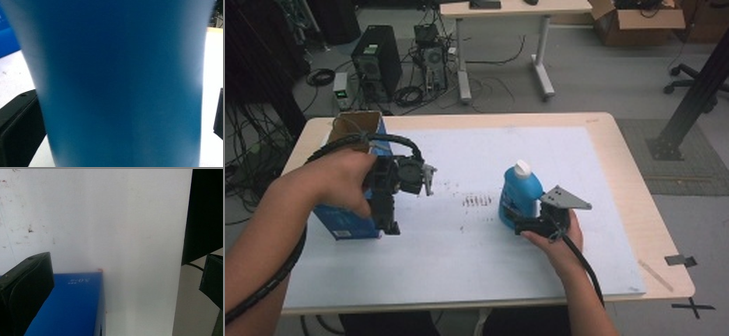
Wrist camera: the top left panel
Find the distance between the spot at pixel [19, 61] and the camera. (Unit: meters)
0.324 meters.

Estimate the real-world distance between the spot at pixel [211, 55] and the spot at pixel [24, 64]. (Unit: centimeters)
28.9 centimeters.

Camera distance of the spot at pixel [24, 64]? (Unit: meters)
0.313 meters.

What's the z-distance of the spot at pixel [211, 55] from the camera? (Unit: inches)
10.8 inches.

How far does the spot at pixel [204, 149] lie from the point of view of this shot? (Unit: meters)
0.150 meters.

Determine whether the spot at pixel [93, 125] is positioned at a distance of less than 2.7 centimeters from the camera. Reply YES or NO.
NO.

